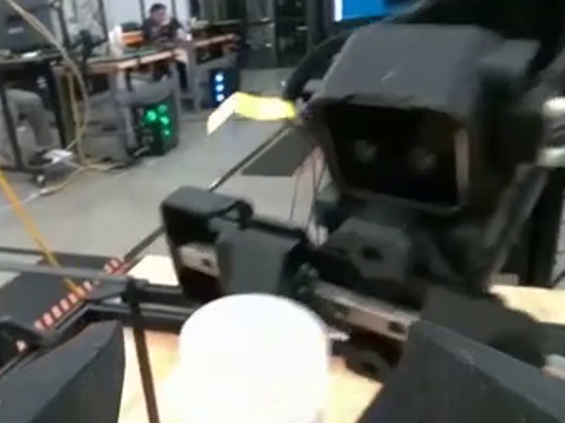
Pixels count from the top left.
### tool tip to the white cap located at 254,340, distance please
The fingertips are 0.4 centimetres from the white cap located at 254,340.

